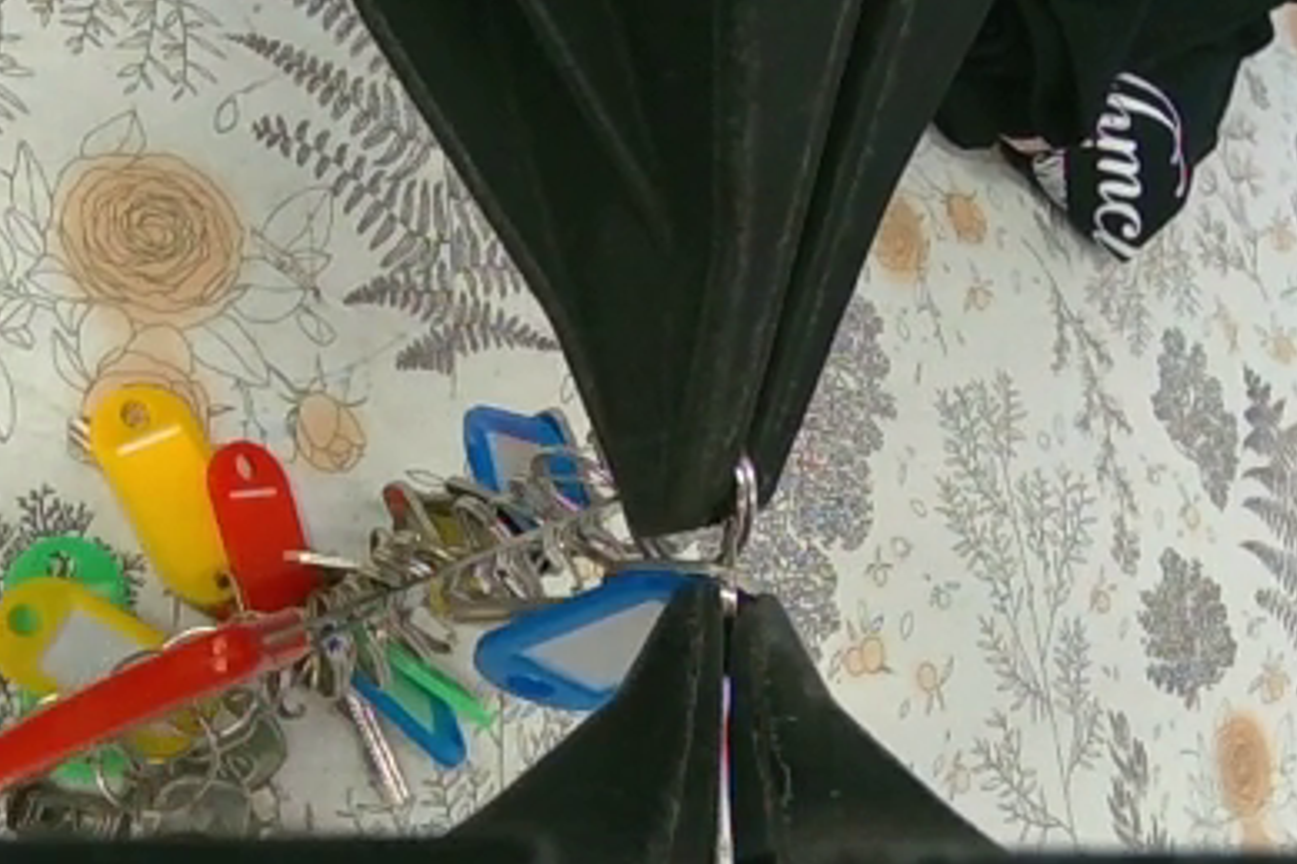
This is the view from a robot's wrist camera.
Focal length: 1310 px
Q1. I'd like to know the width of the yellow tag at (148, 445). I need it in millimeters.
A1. I'd estimate 16 mm.

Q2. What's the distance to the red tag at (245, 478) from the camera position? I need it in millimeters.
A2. About 278 mm from the camera.

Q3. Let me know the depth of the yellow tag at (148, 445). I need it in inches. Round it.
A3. 11 in from the camera.

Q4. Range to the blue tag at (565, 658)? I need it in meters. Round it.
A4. Roughly 0.16 m.

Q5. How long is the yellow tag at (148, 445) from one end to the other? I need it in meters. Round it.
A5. Roughly 0.05 m at its longest.

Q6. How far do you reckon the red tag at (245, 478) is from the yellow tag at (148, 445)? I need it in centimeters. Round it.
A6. Around 2 cm, point to point.

